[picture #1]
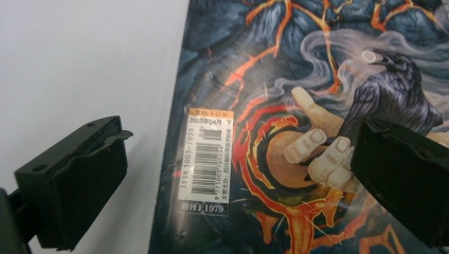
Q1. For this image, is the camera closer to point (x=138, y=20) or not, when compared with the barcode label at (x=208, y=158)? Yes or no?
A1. No

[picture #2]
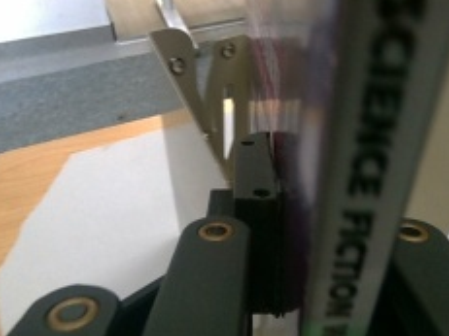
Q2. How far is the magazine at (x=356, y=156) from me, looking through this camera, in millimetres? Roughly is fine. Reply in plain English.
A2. Maybe 44 millimetres.

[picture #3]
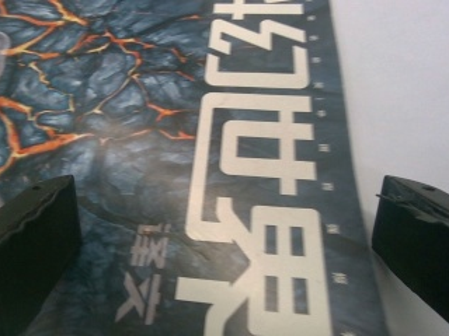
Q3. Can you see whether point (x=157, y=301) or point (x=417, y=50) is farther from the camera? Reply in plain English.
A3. That would be point (x=417, y=50).

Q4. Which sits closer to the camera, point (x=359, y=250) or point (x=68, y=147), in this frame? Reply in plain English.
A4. point (x=359, y=250)

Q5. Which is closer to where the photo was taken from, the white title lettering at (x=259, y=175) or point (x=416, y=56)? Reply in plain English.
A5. It looks like the white title lettering at (x=259, y=175) is nearer.

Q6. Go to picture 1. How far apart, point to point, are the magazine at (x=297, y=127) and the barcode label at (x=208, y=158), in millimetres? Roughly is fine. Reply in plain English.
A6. ~40 millimetres

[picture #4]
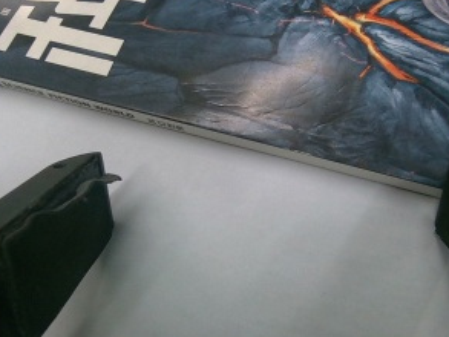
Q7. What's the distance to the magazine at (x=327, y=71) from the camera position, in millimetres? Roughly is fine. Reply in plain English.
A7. 93 millimetres from the camera.

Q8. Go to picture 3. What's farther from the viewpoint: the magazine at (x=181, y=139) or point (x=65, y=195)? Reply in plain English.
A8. The farther one is the magazine at (x=181, y=139).

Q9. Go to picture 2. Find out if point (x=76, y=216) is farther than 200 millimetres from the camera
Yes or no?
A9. Yes

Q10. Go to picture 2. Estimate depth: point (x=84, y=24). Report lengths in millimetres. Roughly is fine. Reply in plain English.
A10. I'd estimate 1702 millimetres.

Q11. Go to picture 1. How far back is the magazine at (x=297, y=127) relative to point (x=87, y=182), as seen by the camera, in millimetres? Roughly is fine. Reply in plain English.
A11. Roughly 35 millimetres.

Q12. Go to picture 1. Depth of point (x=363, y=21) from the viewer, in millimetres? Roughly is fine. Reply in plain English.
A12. 123 millimetres or so.

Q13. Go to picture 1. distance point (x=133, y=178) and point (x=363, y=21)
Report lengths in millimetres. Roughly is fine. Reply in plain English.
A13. It comes to 141 millimetres.

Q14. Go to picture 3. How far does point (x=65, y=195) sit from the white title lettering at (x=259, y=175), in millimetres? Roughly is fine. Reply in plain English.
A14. Just about 58 millimetres.

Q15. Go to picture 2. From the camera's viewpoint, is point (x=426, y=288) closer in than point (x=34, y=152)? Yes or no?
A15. Yes

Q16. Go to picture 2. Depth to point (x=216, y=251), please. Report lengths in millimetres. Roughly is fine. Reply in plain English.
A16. 72 millimetres from the camera.

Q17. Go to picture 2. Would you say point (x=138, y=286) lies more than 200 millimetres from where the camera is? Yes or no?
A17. Yes

